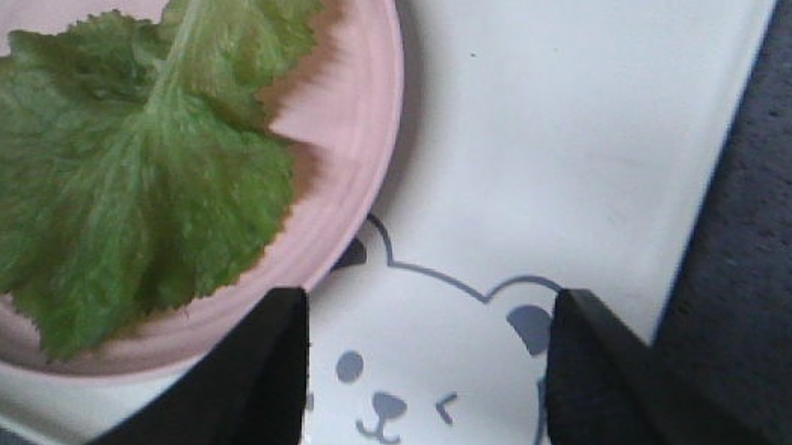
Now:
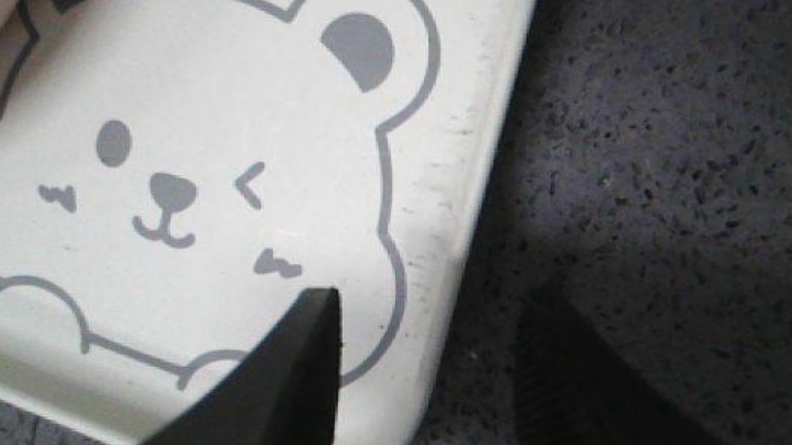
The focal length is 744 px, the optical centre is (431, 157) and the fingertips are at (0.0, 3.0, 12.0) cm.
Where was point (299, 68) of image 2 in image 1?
[489, 334]
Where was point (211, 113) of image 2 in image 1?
[424, 355]
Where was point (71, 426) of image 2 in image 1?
out of view
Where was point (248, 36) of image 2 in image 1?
[456, 309]
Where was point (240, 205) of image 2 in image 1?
[437, 421]
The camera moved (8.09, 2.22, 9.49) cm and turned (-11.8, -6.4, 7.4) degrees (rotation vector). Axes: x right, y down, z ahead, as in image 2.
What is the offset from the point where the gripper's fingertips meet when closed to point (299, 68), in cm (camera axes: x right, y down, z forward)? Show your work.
In image 1: (489, 334)
Lens distortion: small
Without the rotation = (489, 334) rotated by (11.8, 6.4, -7.4) degrees = (584, 165)
Shift in x = 584 - 299 = 285 px
Pixels from centre = 584 - 431 = 153 px
Depth = (focal length * move right - pixels from centre * move ahead) / shift = (744 * 8.09 - 153 * 9.49) / 285 = (6018.96 - 1451.97) / 285 = 4566.99 / 285 = 16.0 cm
Right of the camera = (x - centre x) * depth / focal length = (299 - 431) * 16.0 / 744 = -2.8 cm
Down from the camera = (y - centre y) * depth / focal length = (68 - 157) * 16.0 / 744 = -1.9 cm
Offset = (right, down, depth) - fingertips = (-2.8, -1.9, 16.0) - (0.0, 3.0, 12.0) = (-2.8, -4.9, 4.0) cm
Is that point where the fingertips would close? no
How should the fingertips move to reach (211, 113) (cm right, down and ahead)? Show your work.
In image 1: (424, 355)
Lens distortion: small
Without the rotation = (424, 355) rotated by (11.8, 6.4, -7.4) degrees = (522, 192)
Shift in x = 522 - 211 = 311 px
Pixels from centre = 522 - 431 = 91 px
Depth = (focal length * move right - pixels from centre * move ahead) / shift = (744 * 8.09 - 91 * 9.49) / 311 = (6018.96 - 863.59) / 311 = 5155.37 / 311 = 16.6 cm
Right of the camera = (x - centre x) * depth / focal length = (211 - 431) * 16.6 / 744 = -4.9 cm
Down from the camera = (y - centre y) * depth / focal length = (113 - 157) * 16.6 / 744 = -1.0 cm
Offset = (right, down, depth) - fingertips = (-4.9, -1.0, 16.6) - (0.0, 3.0, 12.0) = (-4.9, -4.0, 4.6) cm
Is that point where the fingertips would close? no
